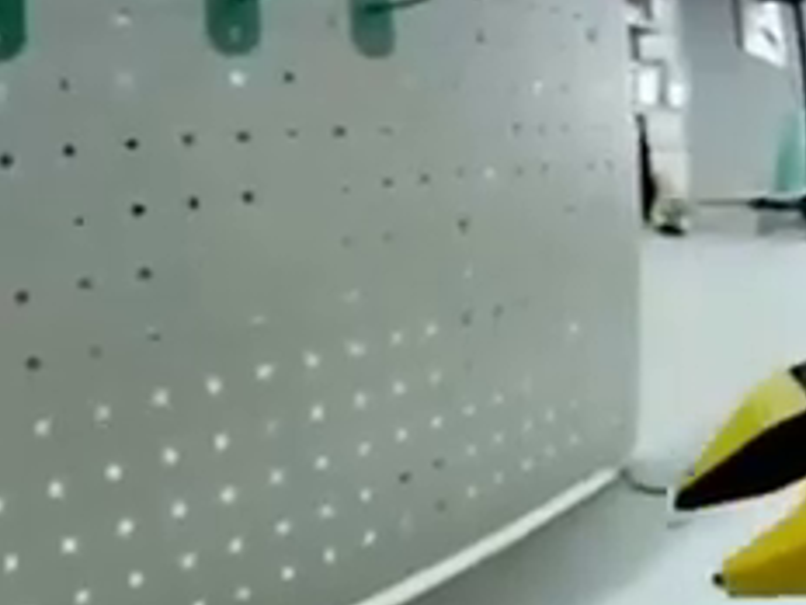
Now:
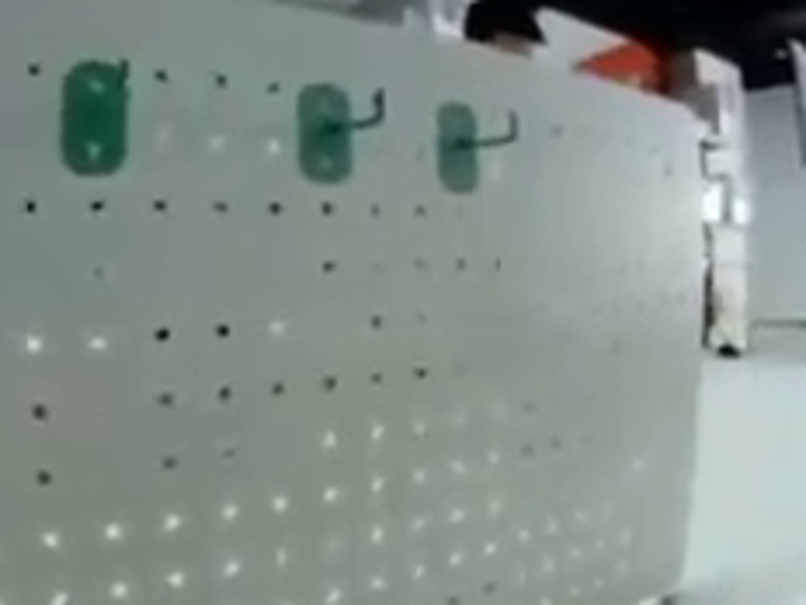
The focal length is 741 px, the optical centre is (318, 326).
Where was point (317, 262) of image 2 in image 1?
[232, 135]
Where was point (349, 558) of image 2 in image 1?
[290, 438]
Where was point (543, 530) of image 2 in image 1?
[489, 400]
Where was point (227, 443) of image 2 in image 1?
[153, 325]
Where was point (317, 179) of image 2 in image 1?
[227, 50]
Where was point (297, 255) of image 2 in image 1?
[210, 129]
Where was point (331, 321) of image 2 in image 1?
[251, 193]
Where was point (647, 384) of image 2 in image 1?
[585, 249]
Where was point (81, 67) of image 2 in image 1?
out of view
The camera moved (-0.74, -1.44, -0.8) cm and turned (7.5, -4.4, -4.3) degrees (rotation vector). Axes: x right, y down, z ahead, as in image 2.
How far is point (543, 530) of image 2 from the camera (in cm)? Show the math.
Same point in image 1: (489, 400)
Lens distortion: too large to triangulate
Depth by eye ≈ 41.2 cm
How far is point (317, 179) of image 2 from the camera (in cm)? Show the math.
Same point in image 1: (227, 50)
Lens distortion: too large to triangulate
Depth by eye ≈ 31.9 cm
